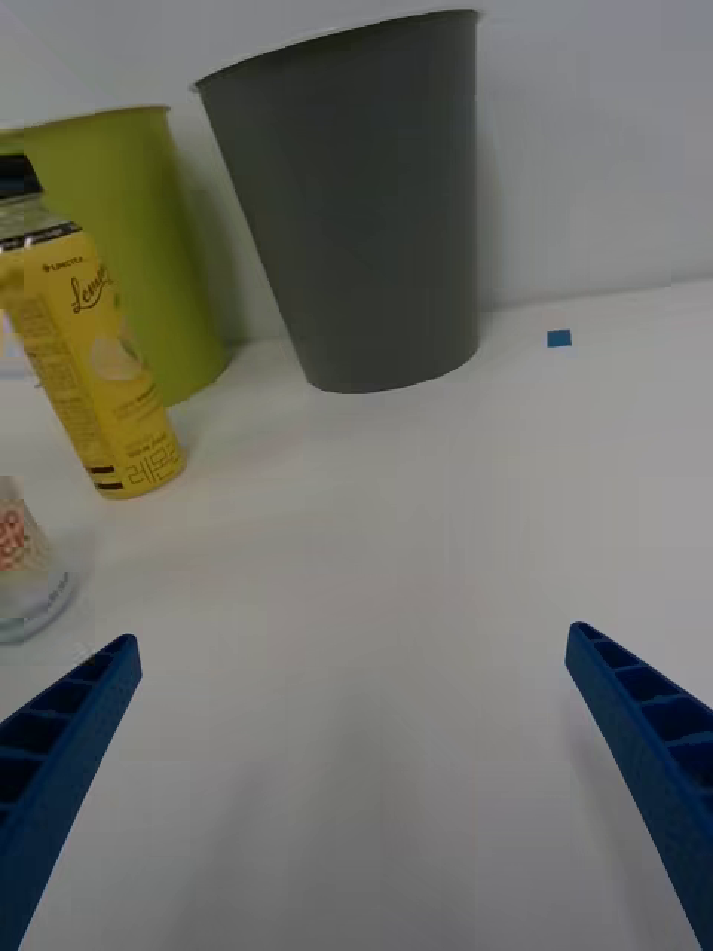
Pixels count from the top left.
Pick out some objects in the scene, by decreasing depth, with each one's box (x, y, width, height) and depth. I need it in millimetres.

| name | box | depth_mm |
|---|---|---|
| blue square sticker | [547, 328, 25, 20] | 482 |
| green bin | [0, 106, 227, 300] | 436 |
| dark gray bin | [196, 10, 281, 382] | 367 |
| yellow lemon drink bottle | [0, 156, 186, 343] | 327 |

